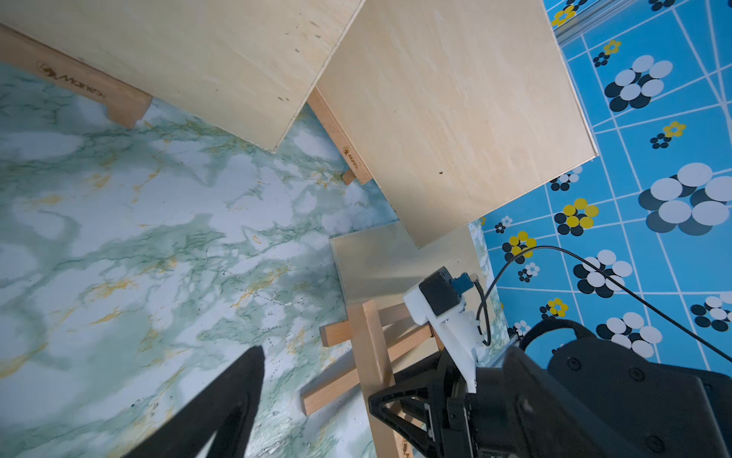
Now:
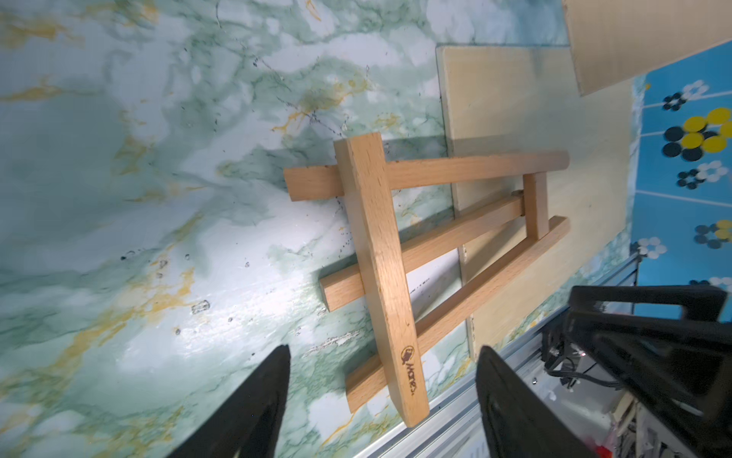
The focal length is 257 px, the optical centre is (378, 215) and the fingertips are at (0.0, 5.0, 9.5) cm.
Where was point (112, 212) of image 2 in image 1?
[132, 376]
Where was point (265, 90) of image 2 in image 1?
[228, 285]
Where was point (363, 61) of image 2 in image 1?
[285, 256]
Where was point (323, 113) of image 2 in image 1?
[261, 290]
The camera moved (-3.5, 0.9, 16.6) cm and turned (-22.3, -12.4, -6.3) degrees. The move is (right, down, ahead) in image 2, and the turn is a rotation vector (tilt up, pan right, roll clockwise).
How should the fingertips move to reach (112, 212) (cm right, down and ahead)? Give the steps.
Same point in image 1: (132, 376)
Lens distortion: small
With the camera's turn undone = (132, 376) rotated by (22.3, 12.4, 6.3) degrees = (234, 229)
Shift in x = 234 - 112 = 122 px
Pixels from centre = 234 - 378 = -144 px
Depth = (focal length × move right - pixels from centre × move ahead) / shift = (257 × (-3.5) - (-144) × 16.6) / 122 = (-899.5 - (-2390.4)) / 122 = 1490.9 / 122 = 12.2 cm
Right of the camera = (x - centre x) × depth / focal length = (112 - 378) × 12.2 / 257 = -12.6 cm
Down from the camera = (y - centre y) × depth / focal length = (212 - 215) × 12.2 / 257 = -0.1 cm
From the fingertips = (right, down, depth) - fingertips = (-12.6, -0.1, 12.2) - (0.0, 5.0, 9.5) = (-12.6, -5.1, 2.7) cm
Between the fingers? no
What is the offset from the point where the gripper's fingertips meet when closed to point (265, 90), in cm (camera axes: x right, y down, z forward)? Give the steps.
Same point in image 1: (228, 285)
Lens distortion: small, but non-square pixels can throw off triangulation
Depth ≈ 15.4 cm
Right of the camera ≈ -6.8 cm
Down from the camera ≈ -7.1 cm
From the fingertips = (right, down, depth) - fingertips = (-6.8, -7.1, 15.4) - (0.0, 5.0, 9.5) = (-6.8, -12.1, 5.9) cm
Between the fingers? no
